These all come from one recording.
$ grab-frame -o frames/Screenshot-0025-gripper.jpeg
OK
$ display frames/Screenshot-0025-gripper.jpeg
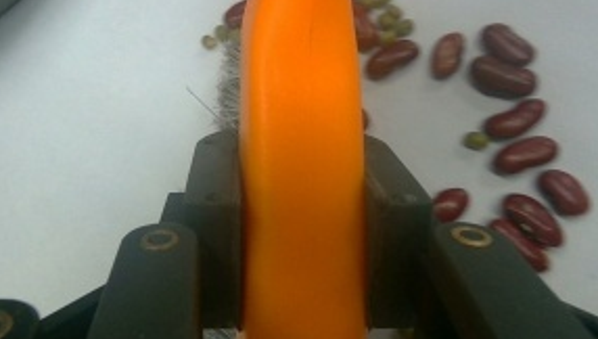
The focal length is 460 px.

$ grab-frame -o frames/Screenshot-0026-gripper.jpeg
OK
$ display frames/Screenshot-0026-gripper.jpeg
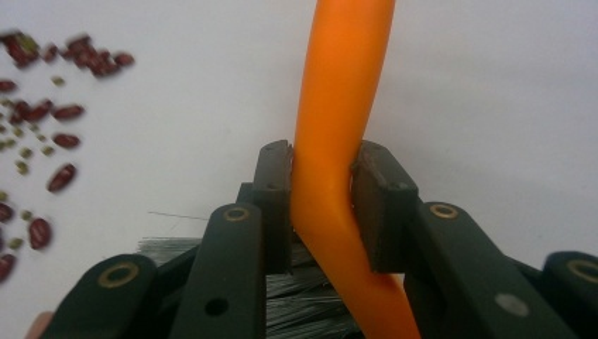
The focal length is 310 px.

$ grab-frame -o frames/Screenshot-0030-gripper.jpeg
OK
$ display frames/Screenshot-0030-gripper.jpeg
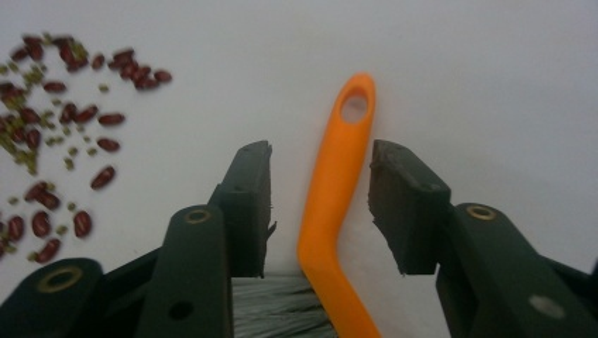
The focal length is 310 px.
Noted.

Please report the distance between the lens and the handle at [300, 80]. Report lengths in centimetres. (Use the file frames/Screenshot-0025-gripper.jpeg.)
8.4
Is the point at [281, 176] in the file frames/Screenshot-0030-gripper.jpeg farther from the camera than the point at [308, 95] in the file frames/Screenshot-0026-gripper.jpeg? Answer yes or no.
Yes
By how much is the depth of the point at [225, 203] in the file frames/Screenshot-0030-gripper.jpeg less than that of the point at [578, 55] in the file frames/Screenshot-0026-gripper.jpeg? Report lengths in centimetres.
7.0
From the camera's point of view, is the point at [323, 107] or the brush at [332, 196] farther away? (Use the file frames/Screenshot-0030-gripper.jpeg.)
point at [323, 107]
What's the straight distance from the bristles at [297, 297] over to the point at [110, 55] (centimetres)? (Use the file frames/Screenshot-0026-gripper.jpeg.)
18.1
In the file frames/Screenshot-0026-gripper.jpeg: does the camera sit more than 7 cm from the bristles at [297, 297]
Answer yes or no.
Yes
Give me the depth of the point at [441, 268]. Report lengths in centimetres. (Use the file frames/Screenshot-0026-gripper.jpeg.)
5.9
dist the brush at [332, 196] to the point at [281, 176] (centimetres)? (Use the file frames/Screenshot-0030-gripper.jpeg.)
3.6
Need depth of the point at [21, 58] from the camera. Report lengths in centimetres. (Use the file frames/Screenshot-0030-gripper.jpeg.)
23.1
